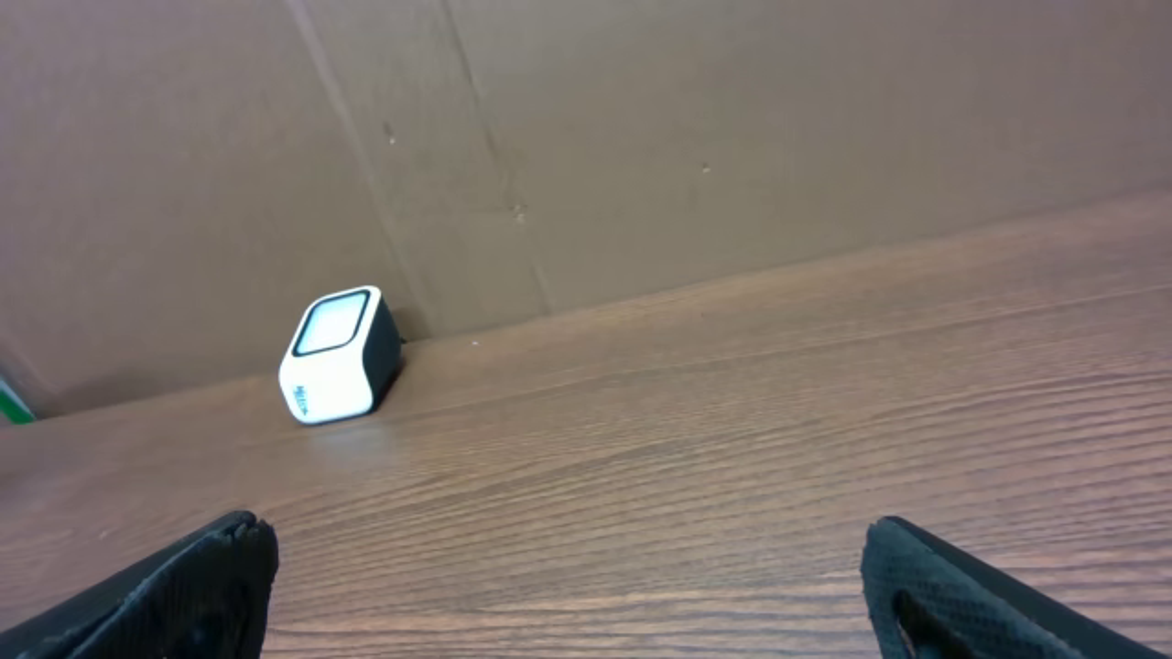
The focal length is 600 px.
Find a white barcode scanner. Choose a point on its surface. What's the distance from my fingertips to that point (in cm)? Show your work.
Where the fingertips would meet: pixel (579, 544), depth ≈ 9.5 cm
White barcode scanner: pixel (339, 365), depth ≈ 54.7 cm
Forward = object depth - fingertip depth = 54.7 - 9.5 = 45.2 cm
Right of the fingertips ≈ -22.2 cm
Down from the fingertips ≈ 0.1 cm
Straight-line distance = √(forward² + right² + down²) = √(45.2² + (-22.2)² + 0.1²) = 50.4 cm
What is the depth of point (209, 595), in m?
0.079
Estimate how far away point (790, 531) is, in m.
0.311
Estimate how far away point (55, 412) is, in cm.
87.7
